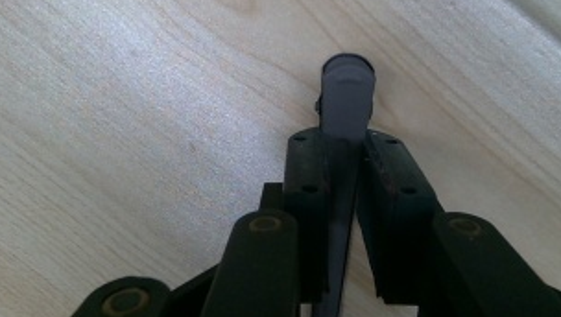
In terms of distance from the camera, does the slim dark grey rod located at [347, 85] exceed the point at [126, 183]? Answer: No
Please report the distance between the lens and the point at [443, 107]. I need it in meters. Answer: Roughly 0.101m.
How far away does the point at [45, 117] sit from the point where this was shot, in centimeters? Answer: I'd say 11.7cm.
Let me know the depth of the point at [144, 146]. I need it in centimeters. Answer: Around 11.5cm.
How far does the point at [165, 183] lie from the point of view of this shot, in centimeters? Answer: Maybe 11.6cm.
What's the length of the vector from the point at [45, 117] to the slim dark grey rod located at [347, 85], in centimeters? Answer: Best guess: 8.7cm.
